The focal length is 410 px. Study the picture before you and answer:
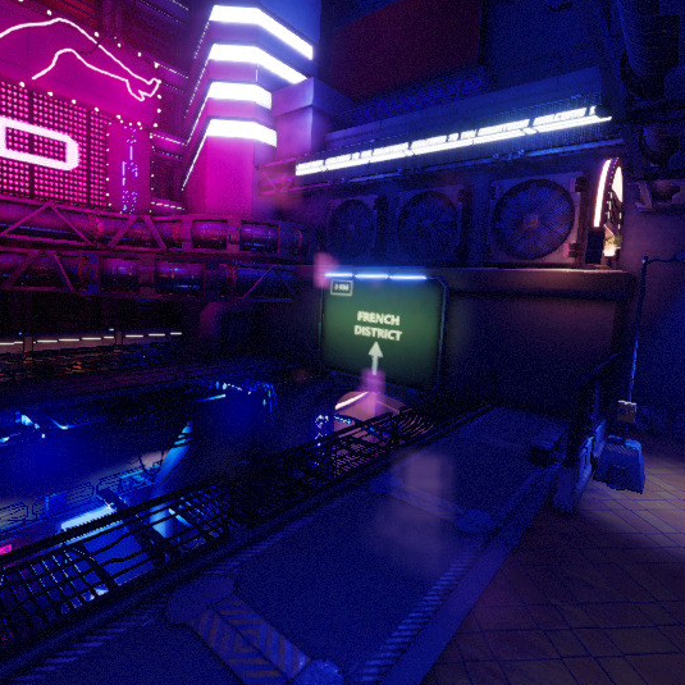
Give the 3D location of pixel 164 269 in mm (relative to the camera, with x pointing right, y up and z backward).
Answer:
(-8689, 3616, -19900)

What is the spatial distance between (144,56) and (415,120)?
59.8 feet

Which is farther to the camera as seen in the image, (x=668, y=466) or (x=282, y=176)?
(x=282, y=176)

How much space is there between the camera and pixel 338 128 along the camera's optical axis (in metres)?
28.5

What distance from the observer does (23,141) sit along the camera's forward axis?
72.2 ft

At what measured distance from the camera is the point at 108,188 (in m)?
25.4

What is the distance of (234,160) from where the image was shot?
28.3 metres

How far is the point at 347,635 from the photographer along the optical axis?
5.87 m

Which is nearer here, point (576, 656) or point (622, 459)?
point (576, 656)

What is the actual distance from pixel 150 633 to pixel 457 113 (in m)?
24.6

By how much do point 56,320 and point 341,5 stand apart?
109 feet

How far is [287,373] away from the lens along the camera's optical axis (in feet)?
75.6

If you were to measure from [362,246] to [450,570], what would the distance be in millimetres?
20313

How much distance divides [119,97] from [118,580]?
2929cm

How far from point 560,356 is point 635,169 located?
7.56 m

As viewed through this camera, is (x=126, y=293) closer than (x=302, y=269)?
Yes

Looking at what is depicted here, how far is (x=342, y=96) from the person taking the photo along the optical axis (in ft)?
91.5

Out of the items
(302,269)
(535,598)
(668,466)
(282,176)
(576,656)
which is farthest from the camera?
(282,176)

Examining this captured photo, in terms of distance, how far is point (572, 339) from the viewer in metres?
16.2

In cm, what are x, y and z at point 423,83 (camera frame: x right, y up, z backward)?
(568, 1824, -2789)

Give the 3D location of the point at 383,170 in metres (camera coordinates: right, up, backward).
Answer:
(2.23, 9.39, -21.83)

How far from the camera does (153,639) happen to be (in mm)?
5646

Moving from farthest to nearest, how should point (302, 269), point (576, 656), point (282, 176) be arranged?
1. point (282, 176)
2. point (302, 269)
3. point (576, 656)
